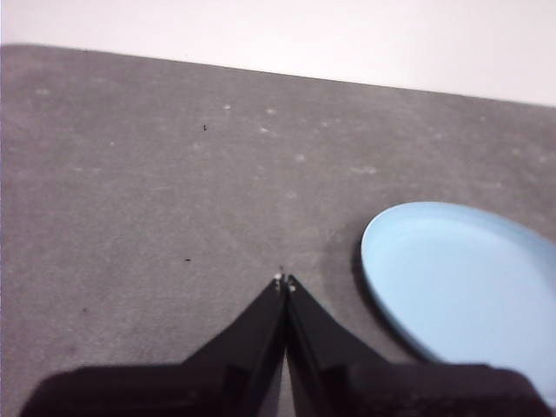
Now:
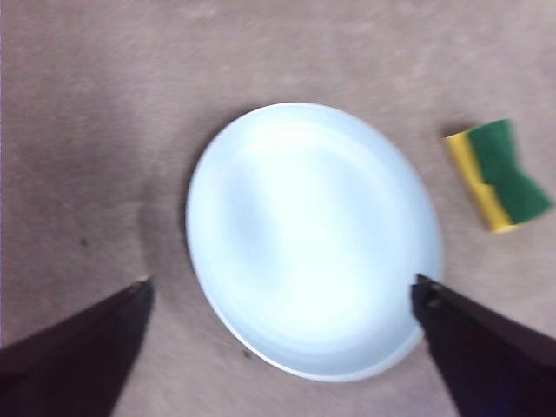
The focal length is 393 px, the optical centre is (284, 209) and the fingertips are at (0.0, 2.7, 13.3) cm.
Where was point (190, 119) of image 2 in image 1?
[359, 217]
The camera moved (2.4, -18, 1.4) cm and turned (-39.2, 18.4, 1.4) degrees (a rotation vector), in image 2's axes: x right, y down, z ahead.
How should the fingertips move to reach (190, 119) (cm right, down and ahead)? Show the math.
In image 1: (359, 217)
Lens distortion: small
Without the rotation = (359, 217) rotated by (39.2, -18.4, -1.4) degrees = (225, -100)
Parallax in y = -100 − 119 = -219 px
Pixels from centre = -100 − 209 = -309 px
Depth = (focal length × move down − pixels from centre × move ahead) / parallax = (393 × (-18) − (-309) × 1.4) / (-219) = (-7074 − (-432.6)) / (-219) = -6641.4 / (-219) = 30.3 cm
Right of the camera = (x − centre x) × depth / focal length = (190 − 284) × 30.3 / 393 = -7.2 cm
Down from the camera = (y − centre y) × depth / focal length = (119 − 209) × 30.3 / 393 = -6.9 cm
Offset = (right, down, depth) − fingertips = (-7.2, -6.9, 30.3) − (0.0, 2.7, 13.3) = (-7.2, -9.6, 17.0) cm
Between the fingers? no
